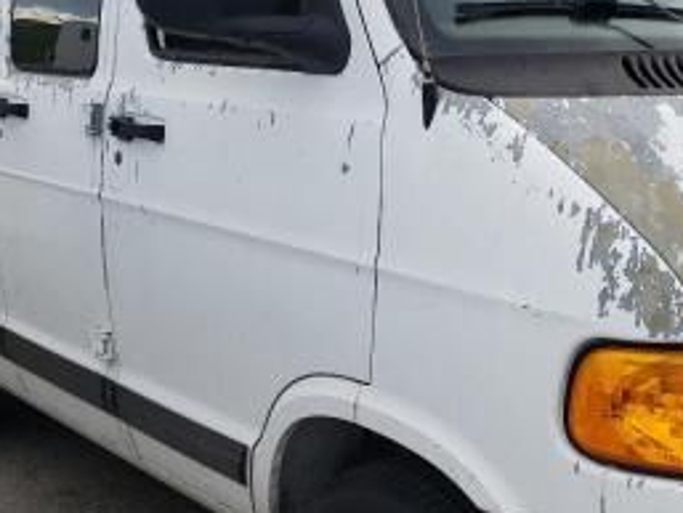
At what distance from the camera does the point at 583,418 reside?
2.32 meters

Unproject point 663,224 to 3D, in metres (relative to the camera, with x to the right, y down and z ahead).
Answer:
(0.54, -0.05, 2.30)

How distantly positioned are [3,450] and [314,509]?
10.3ft

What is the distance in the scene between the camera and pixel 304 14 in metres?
3.05

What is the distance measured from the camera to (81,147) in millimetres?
3878

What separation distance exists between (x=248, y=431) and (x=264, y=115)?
2.39ft

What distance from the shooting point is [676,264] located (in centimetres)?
225

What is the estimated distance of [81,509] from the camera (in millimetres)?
5120

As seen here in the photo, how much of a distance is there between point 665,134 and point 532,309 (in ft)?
1.37

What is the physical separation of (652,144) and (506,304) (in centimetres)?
39

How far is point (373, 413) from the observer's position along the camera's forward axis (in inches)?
109

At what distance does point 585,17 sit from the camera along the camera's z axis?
2.87 metres

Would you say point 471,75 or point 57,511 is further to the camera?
point 57,511

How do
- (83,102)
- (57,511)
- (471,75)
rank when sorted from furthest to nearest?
(57,511)
(83,102)
(471,75)

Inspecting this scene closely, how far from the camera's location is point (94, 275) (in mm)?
3889

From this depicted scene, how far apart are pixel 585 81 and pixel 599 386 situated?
67 cm

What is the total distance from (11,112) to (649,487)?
103 inches

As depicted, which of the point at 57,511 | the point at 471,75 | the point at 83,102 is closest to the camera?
the point at 471,75

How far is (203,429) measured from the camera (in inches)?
136

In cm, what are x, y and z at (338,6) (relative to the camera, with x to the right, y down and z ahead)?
(0, -51, 295)

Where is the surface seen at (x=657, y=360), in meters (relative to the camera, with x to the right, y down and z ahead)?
(0.52, 0.17, 2.25)
